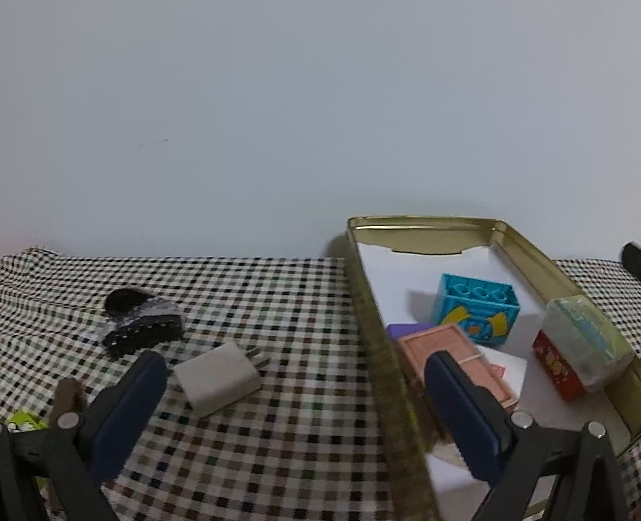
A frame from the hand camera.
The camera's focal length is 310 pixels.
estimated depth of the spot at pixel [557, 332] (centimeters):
17.7
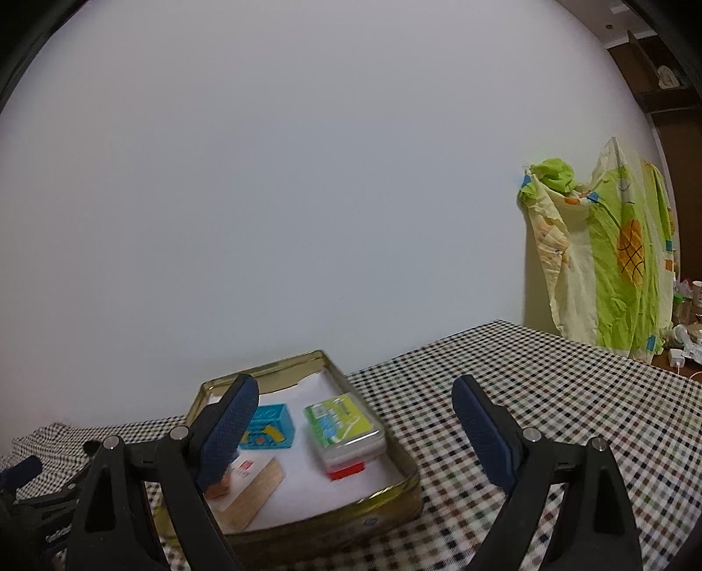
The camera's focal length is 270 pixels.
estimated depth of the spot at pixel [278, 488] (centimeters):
19.4
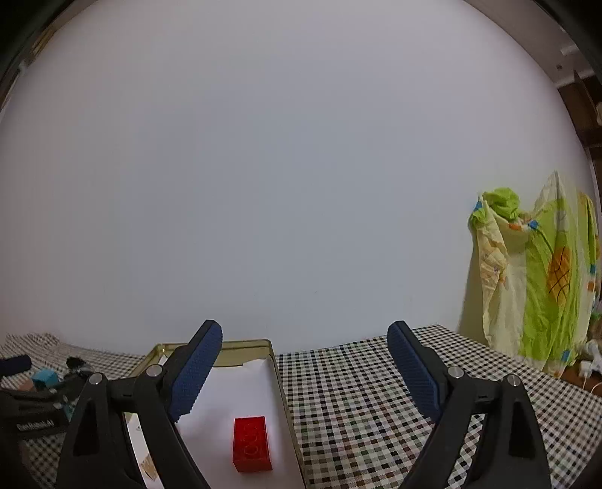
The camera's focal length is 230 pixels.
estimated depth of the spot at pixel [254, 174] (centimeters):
38.3
